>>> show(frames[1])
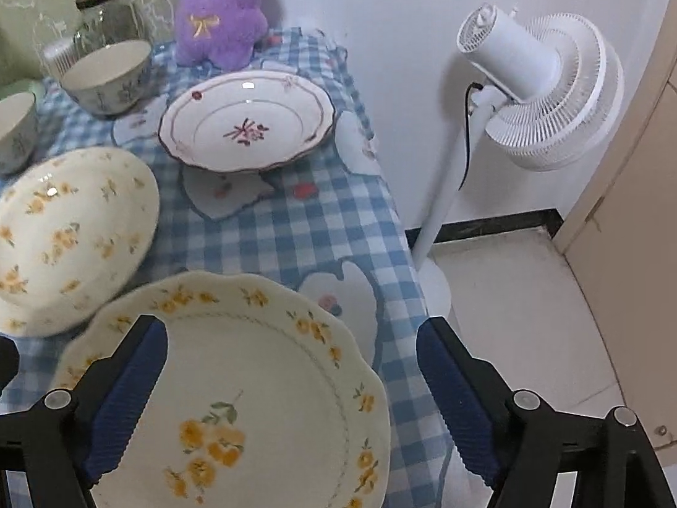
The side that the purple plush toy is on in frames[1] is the left.
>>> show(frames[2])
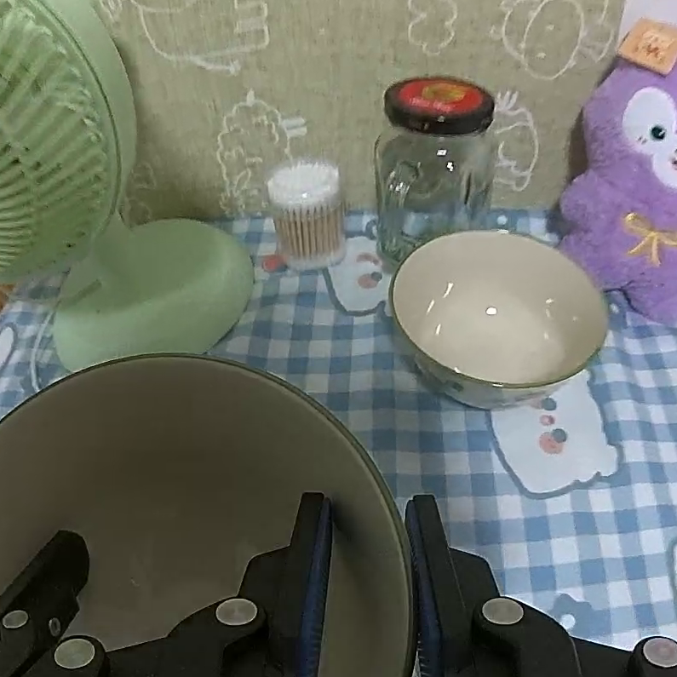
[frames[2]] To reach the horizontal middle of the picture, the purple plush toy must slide left.
